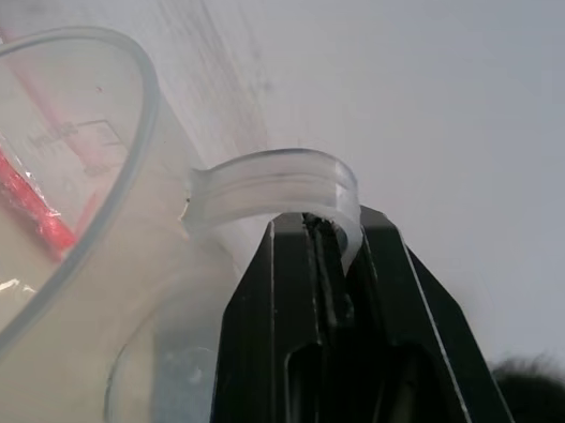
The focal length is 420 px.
**Measure how far the spot at (308,170) and the spot at (387,419) are from each other. Use meters.**
0.042

**Work out how far the spot at (297,191) is from the spot at (340,175). Use meters.**
0.009

**Give the depth of the spot at (387,419) relative to the camera. Use meters.**
0.064

**Depth reading at the spot at (308,170) (meters)?**
0.075

